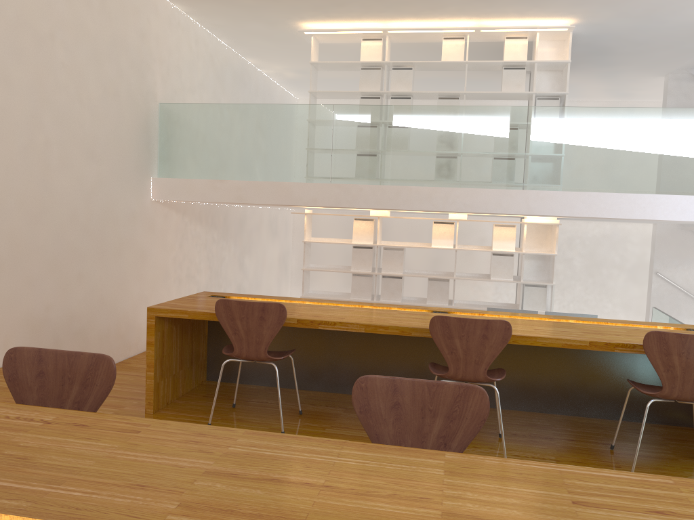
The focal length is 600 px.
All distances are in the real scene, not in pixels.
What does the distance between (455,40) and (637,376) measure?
446cm

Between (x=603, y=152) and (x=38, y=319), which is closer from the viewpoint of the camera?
(x=38, y=319)

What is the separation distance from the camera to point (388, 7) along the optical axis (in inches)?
241

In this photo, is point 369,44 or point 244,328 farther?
point 369,44

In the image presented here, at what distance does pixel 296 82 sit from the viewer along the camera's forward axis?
9819 millimetres

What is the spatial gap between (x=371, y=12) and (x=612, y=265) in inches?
257

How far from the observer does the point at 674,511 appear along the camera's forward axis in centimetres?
118

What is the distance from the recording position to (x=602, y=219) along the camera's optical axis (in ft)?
22.2

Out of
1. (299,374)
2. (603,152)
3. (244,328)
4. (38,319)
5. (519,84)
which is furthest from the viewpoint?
(519,84)

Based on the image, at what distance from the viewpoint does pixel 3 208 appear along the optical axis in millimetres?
4128

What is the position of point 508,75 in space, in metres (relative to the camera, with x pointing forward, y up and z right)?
(6.62, 2.03, 1.78)

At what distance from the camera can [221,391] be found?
3840 millimetres

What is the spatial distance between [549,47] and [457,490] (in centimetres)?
653

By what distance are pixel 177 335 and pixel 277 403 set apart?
28.7 inches

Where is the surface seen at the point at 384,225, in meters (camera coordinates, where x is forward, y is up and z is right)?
(11.06, 0.63, 0.69)

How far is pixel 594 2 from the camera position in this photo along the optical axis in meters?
5.76

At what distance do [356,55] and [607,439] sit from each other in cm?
616

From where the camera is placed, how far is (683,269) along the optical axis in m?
8.39

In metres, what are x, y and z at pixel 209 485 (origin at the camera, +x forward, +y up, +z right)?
(1.20, -0.45, -0.28)

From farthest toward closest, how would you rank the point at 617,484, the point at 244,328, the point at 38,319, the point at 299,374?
the point at 38,319, the point at 299,374, the point at 244,328, the point at 617,484

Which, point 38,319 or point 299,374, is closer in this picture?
point 299,374

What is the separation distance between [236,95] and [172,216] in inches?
96.9

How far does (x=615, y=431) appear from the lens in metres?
3.41
